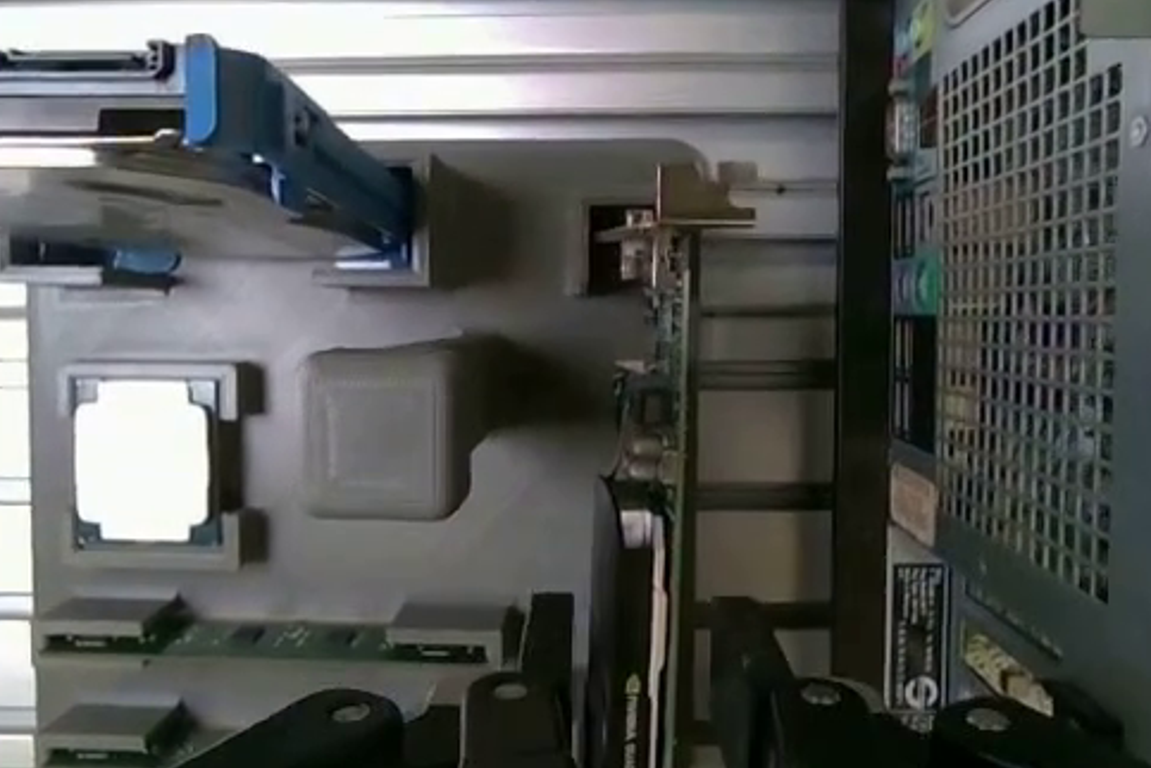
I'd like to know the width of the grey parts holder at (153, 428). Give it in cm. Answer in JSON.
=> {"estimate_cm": 5.1}
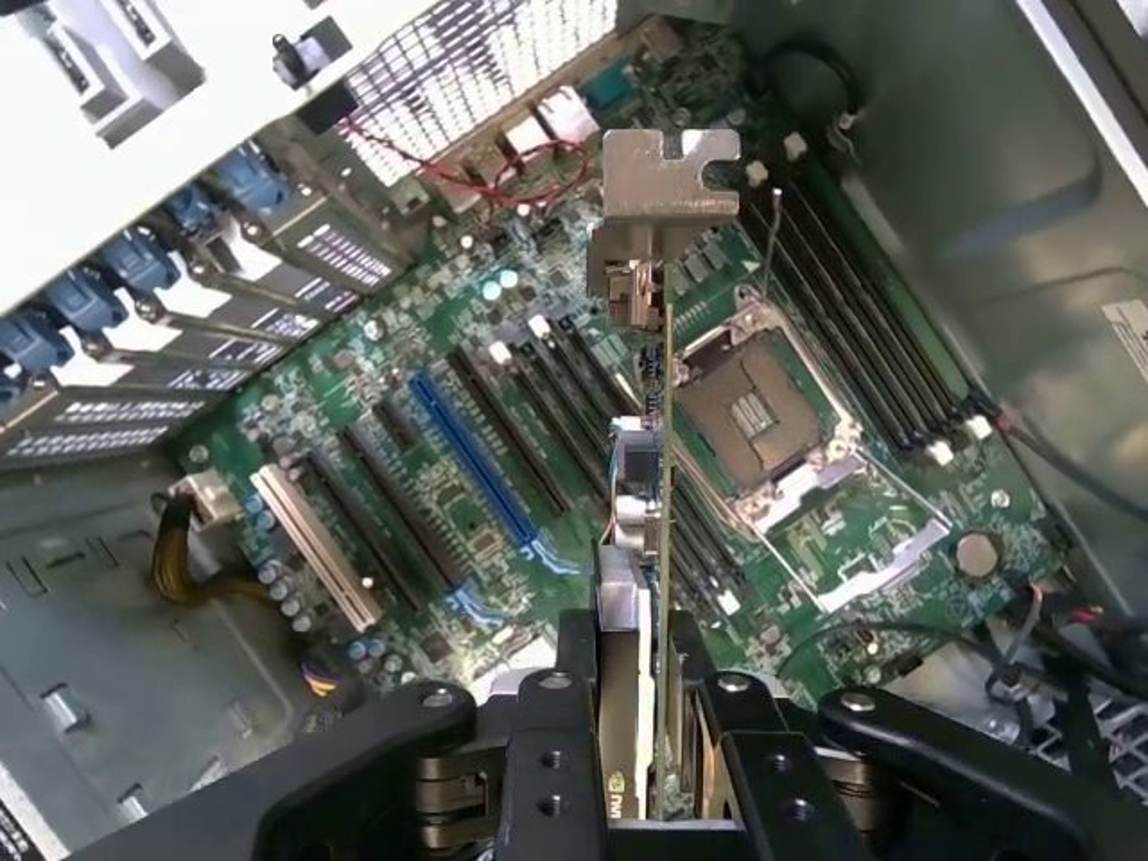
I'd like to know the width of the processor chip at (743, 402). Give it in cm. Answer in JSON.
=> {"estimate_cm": 4.9}
